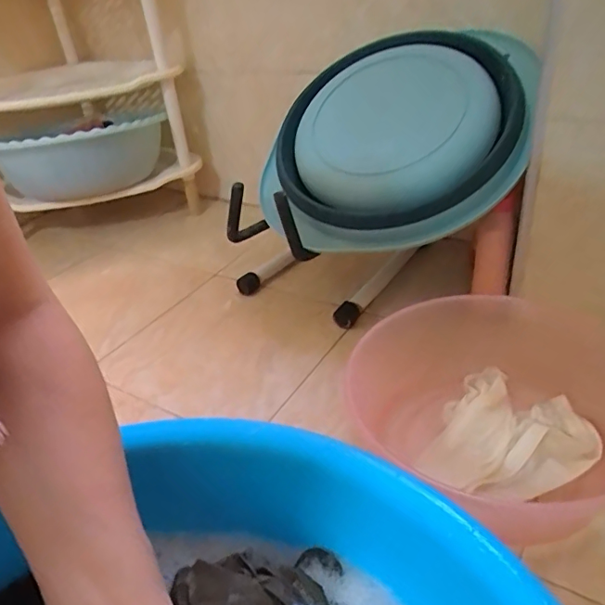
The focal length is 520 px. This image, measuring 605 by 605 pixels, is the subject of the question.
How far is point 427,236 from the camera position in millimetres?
646

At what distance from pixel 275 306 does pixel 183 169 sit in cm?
44.4

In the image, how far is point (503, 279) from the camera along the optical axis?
2.488 ft

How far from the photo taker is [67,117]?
3.977 feet

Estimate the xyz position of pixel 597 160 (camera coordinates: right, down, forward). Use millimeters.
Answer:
(348, -167, 611)

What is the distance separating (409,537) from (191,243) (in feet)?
2.804

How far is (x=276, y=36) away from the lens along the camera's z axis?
36.57 inches

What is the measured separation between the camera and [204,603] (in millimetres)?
333

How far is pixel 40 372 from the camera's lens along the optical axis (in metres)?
0.286

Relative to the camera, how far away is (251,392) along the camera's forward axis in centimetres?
68.8

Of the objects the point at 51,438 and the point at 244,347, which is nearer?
the point at 51,438

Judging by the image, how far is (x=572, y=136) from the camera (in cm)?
61.0

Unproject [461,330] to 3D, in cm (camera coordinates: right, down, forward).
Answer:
(20.9, 3.7, 67.9)

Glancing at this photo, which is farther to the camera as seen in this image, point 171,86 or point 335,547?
point 171,86

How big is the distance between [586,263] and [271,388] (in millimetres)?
453

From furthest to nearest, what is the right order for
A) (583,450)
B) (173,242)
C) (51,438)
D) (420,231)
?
(173,242) → (420,231) → (583,450) → (51,438)

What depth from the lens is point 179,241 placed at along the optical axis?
42.49 inches

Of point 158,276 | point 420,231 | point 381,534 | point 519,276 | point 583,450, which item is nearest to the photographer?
point 381,534

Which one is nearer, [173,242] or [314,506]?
[314,506]

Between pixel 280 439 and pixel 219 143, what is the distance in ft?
2.886

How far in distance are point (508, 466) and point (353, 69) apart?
55.7 cm

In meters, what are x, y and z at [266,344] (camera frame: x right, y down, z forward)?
(-0.053, 0.063, 0.769)

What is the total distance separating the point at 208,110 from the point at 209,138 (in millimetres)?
63
